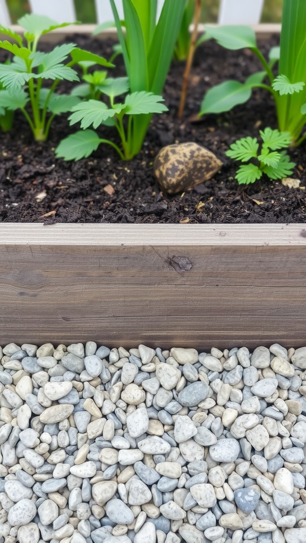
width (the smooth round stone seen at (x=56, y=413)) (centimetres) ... 2.0
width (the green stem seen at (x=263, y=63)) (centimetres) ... 0.7
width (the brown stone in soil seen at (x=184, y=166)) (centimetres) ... 5.6
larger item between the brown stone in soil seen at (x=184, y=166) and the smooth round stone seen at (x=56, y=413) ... brown stone in soil
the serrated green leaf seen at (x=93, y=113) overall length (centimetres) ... 6.4
